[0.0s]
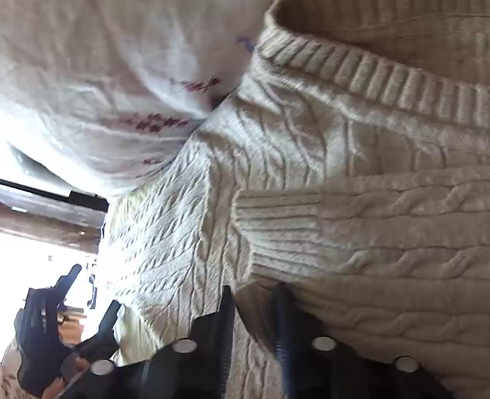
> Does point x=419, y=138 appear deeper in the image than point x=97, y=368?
Yep
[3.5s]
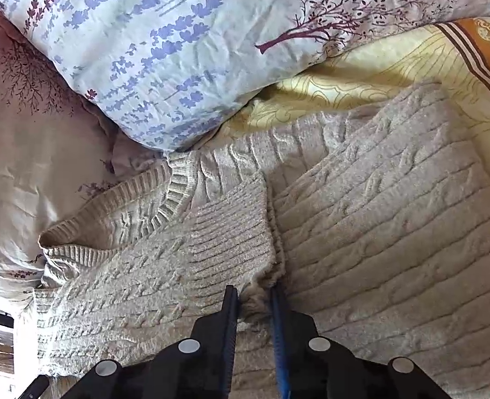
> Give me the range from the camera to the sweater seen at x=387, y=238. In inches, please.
4.1
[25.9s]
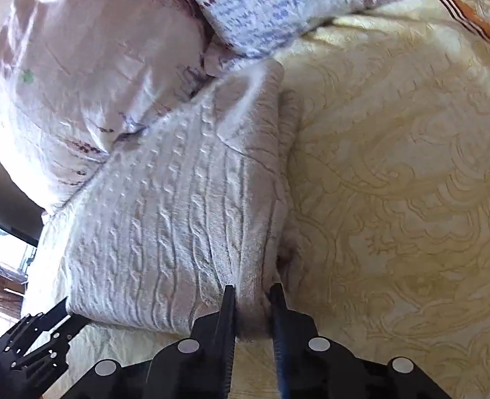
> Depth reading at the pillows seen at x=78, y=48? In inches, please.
8.3
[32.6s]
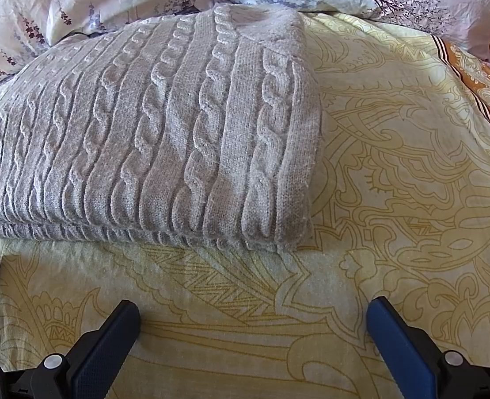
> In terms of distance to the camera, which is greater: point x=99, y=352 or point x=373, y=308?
point x=373, y=308
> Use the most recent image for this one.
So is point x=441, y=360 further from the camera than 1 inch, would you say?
Yep
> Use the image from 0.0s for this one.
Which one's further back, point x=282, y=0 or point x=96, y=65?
point x=96, y=65
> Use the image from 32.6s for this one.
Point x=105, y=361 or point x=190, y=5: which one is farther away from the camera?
point x=190, y=5
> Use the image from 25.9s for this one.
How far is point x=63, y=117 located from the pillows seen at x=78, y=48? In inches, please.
3.1
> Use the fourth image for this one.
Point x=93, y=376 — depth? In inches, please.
2.2
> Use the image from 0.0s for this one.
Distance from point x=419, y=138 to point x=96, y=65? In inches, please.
8.0
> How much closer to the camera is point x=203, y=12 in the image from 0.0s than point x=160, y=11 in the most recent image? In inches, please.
3.4
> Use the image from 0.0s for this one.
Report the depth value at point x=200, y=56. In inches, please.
6.3
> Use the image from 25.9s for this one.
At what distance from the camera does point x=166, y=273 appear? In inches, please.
5.3
